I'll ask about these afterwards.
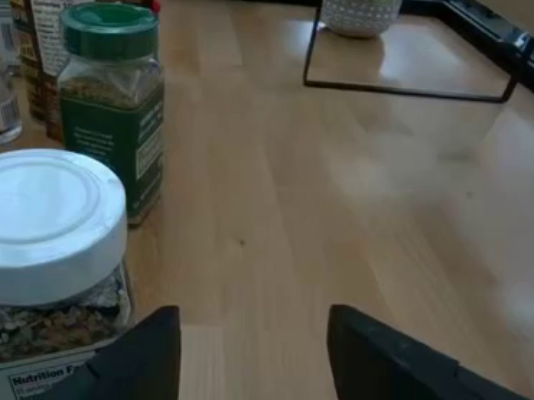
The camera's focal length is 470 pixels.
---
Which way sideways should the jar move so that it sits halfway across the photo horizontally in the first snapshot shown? right
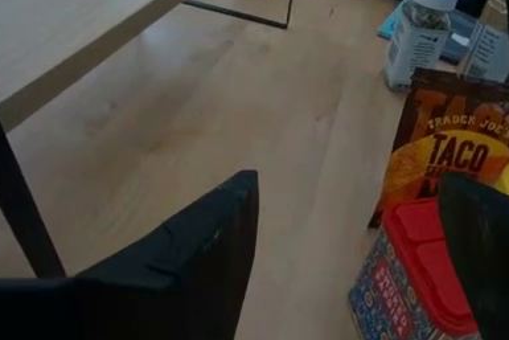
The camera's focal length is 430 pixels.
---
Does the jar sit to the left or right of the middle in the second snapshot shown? right
